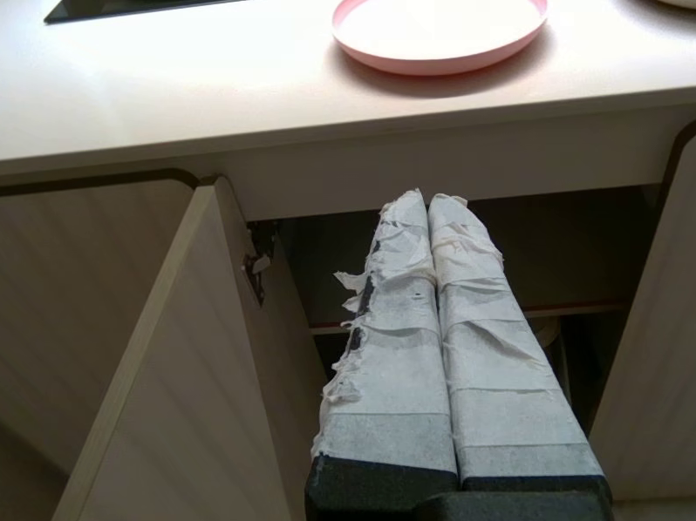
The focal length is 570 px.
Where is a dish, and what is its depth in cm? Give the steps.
Pixel: (440, 18)
Edge pixels: (331, 29), (547, 12)
Apparent size = √((547 − 331)² + (29 − 12)²) = 217 px
True size ≈ 19.9 cm
Distance = focal length × true size ÷ apparent size = 570 × 19.9 ÷ 217 = 52.3 cm
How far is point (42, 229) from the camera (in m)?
0.513
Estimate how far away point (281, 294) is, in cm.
65.0
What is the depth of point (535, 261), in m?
0.860
